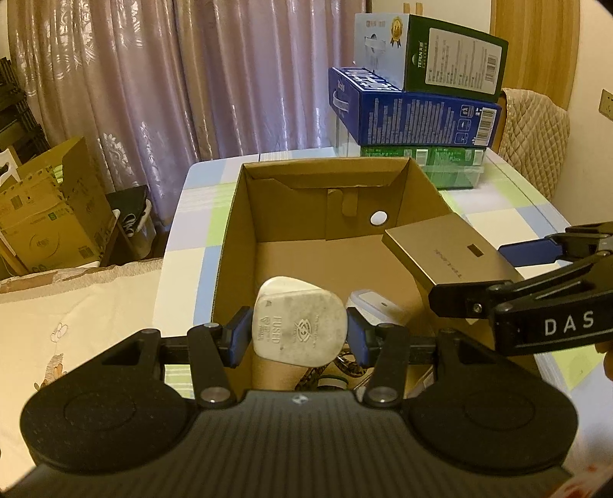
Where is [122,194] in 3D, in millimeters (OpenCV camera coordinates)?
(-963, -262, 1331)

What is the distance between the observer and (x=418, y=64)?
33.1cm

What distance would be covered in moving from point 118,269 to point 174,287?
53.9 cm

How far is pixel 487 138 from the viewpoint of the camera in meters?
0.419

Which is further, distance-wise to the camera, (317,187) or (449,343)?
(317,187)

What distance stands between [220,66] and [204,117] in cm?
25.5

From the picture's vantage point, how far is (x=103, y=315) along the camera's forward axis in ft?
2.039

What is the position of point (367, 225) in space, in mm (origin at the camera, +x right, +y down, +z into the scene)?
(95, -25, 395)

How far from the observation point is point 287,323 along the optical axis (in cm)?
13.5

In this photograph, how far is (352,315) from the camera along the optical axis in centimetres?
13.4

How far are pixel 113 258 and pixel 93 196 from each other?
26.3 cm

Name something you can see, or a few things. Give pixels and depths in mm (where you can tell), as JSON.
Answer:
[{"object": "white fused plug", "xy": [299, 326], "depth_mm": 136}, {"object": "white lidded case", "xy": [376, 307], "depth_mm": 265}, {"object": "open cardboard box", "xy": [230, 245]}]

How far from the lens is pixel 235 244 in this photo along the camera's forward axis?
0.873ft

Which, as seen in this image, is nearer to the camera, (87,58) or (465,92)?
(465,92)

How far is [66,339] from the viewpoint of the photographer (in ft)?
1.830

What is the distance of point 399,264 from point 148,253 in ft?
4.343

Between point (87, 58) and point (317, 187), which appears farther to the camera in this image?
point (87, 58)

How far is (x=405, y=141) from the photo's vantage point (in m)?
0.418
